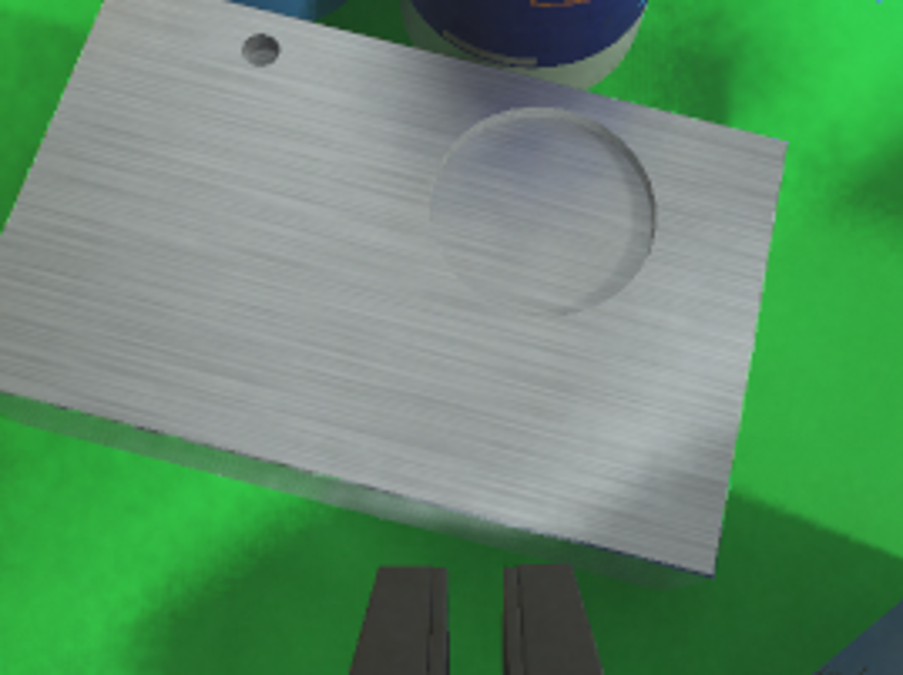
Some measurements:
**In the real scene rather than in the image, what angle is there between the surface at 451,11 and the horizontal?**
Approx. 90 deg.

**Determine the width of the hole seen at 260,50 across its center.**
Approx. 0.3 inches.

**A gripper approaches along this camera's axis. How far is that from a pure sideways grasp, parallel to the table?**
Approx. 73 deg.

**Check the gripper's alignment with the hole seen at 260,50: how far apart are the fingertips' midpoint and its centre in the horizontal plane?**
Approx. 4.4 inches.

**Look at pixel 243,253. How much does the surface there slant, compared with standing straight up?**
Approx. 90 deg.

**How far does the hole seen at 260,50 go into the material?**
Approx. 0.2 inches.

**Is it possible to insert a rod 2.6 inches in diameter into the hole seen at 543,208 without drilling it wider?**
No.

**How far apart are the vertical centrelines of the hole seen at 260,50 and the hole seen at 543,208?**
Approx. 2.4 inches.

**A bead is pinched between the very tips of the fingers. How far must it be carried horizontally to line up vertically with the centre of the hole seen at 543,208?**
Approx. 3.0 inches.

